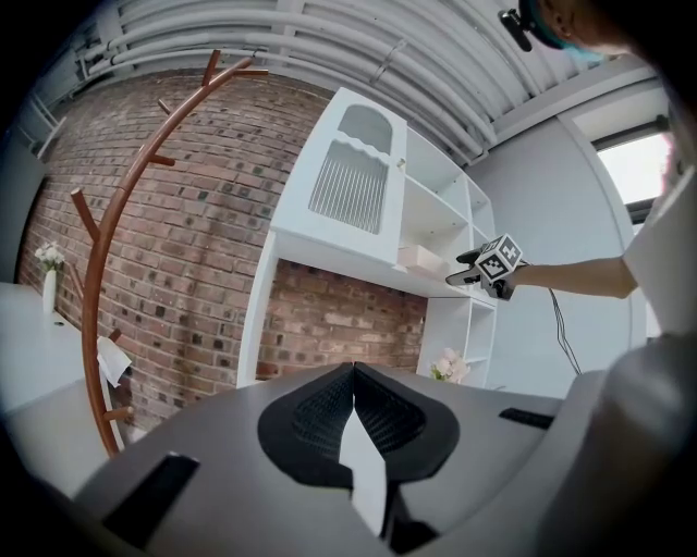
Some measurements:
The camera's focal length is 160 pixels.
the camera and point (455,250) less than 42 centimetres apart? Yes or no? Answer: No.
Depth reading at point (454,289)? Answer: 52.2 centimetres.
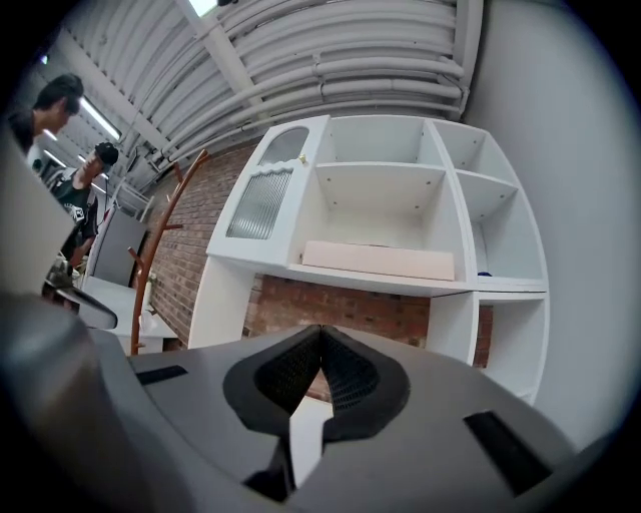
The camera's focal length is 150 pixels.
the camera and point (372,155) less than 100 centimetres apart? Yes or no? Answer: Yes.
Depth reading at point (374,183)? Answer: 44.4 centimetres.
